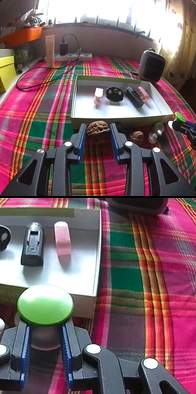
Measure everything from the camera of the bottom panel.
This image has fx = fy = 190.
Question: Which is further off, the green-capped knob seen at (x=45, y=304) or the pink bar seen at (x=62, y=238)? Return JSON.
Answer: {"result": "pink bar"}

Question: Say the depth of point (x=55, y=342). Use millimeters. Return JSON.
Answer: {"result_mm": 110}

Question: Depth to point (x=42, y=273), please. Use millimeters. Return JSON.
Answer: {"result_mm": 205}

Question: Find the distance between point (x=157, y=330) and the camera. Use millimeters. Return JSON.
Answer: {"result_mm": 179}

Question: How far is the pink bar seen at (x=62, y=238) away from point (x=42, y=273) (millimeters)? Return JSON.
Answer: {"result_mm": 48}

